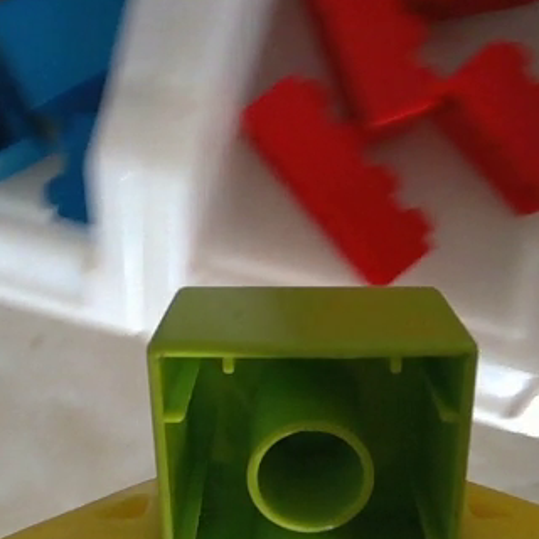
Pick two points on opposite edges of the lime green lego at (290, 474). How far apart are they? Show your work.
Physical size ~ 3.2 cm
Edges: (159, 474), (464, 474)
Size in the image = 464 - 159 = 305 px
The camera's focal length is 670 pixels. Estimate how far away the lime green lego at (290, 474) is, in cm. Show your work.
Distance = focal length * physical size / size in the image = 670 * 3.2 / 305 = 7.0 cm
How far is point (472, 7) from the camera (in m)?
0.211
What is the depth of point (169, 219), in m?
0.150
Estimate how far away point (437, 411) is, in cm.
7.4
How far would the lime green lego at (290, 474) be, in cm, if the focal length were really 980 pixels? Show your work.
Distance = focal length * physical size / size in the image = 980 * 3.2 / 305 = 10.3 cm
